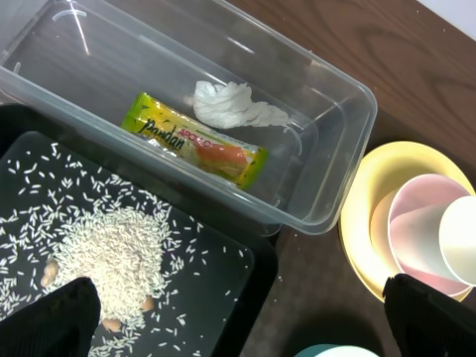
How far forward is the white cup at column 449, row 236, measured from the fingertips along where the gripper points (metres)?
0.154
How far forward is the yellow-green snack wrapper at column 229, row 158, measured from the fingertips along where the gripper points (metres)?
0.217
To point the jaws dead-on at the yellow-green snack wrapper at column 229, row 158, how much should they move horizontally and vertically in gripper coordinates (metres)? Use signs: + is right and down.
[-0.010, 0.046]
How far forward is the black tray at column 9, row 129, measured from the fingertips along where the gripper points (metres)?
0.198
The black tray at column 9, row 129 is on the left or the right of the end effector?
left
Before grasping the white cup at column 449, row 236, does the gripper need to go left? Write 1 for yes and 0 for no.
0
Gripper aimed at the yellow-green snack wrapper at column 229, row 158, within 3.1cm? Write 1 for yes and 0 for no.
0
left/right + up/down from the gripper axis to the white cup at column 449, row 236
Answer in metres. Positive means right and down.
[0.181, 0.093]
